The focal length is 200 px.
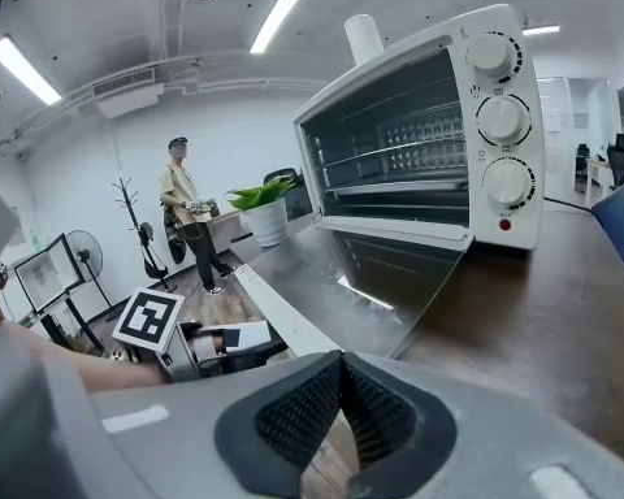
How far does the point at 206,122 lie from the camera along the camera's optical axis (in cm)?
288.2

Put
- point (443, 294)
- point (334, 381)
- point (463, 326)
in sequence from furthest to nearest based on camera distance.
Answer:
point (443, 294) → point (463, 326) → point (334, 381)

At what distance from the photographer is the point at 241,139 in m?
3.20

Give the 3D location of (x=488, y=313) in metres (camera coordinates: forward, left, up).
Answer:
(0.113, -0.137, -0.051)

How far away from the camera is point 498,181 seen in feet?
0.43

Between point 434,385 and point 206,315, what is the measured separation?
2102mm

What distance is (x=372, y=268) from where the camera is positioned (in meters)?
0.23

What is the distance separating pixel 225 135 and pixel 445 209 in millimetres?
3796

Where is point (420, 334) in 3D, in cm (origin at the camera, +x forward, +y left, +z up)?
(12.6, -8.0, -6.5)

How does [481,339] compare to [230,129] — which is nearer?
[481,339]

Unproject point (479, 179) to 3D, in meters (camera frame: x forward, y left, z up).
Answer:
(0.155, -0.170, 0.076)

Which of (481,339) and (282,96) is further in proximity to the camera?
(282,96)

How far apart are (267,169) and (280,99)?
1.42 meters

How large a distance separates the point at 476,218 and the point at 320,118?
0.33 m

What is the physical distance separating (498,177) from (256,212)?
1.369 ft

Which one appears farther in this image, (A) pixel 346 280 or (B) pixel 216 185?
(B) pixel 216 185

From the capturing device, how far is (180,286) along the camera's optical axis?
2.69 m

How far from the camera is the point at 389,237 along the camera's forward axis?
28.3cm

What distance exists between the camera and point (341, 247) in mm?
320

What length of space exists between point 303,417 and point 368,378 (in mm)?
34

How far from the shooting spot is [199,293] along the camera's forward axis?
230.0cm

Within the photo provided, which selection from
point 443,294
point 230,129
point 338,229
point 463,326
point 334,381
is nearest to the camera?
point 334,381

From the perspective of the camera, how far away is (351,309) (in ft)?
0.59
